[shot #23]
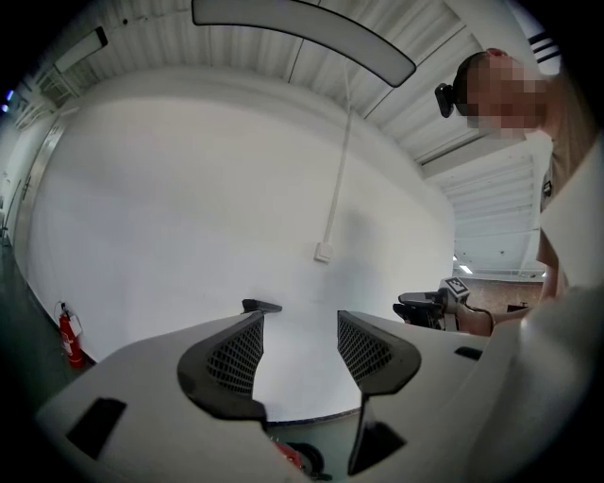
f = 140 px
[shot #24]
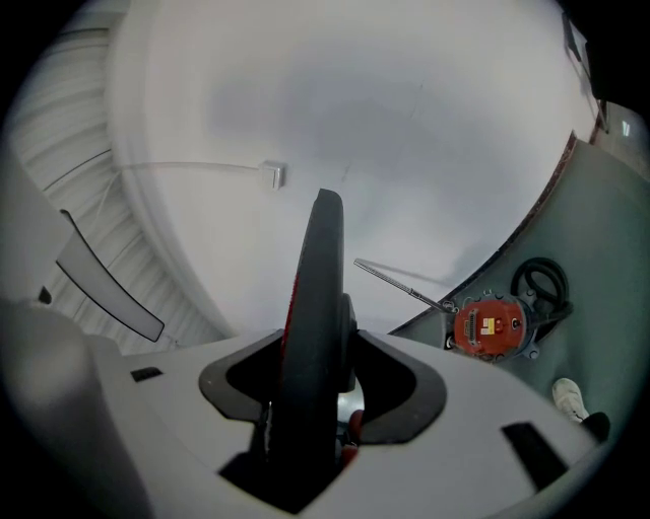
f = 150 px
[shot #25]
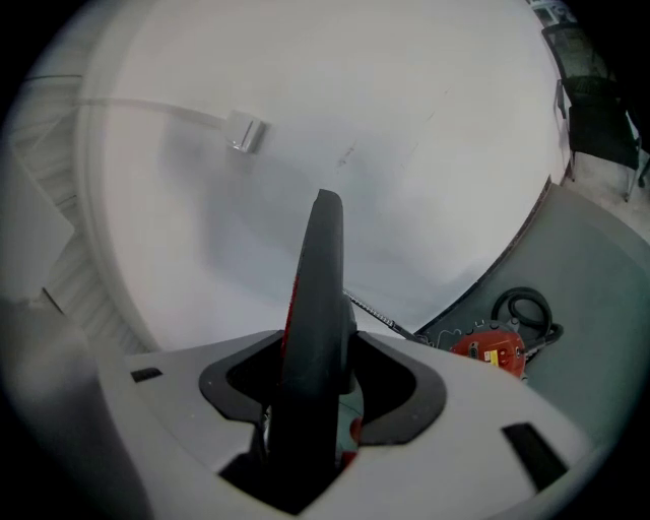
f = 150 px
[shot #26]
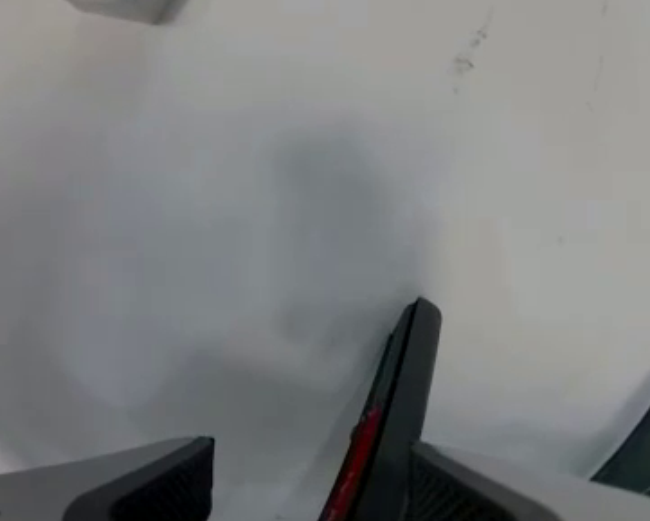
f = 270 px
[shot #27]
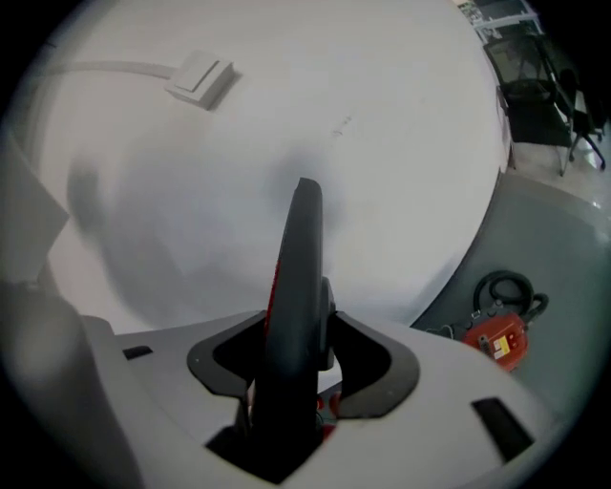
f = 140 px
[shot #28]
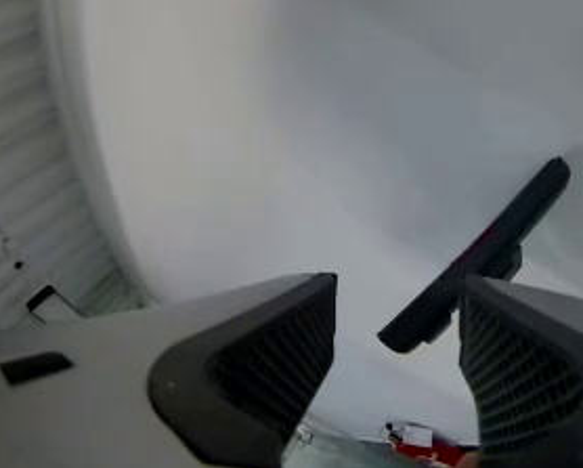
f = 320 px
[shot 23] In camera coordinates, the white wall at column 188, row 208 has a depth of 582 millimetres.
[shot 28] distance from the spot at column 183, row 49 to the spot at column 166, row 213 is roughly 583 millimetres
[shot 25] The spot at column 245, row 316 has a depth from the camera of 823 millimetres.
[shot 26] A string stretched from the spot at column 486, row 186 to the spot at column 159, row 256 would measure 265 millimetres.
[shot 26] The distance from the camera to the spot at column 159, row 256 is 192 millimetres.
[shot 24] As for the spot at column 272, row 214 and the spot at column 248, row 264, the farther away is the spot at column 248, row 264.
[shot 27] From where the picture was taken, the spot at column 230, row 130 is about 198 millimetres away.
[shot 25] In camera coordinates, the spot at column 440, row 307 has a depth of 731 millimetres.
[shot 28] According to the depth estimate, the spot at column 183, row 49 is 541 millimetres from the camera.
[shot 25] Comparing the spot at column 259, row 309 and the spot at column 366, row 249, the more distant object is the spot at column 259, row 309.
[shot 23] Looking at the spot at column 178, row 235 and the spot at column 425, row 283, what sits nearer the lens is the spot at column 178, row 235.
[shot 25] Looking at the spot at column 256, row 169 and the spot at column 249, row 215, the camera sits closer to the spot at column 256, row 169.
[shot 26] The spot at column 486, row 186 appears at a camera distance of 208 millimetres.
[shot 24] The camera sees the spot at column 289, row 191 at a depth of 649 millimetres.
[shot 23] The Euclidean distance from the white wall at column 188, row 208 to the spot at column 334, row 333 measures 1047 millimetres.
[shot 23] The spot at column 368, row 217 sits 905 millimetres from the camera.
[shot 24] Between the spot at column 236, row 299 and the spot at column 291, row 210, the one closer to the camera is the spot at column 291, row 210.
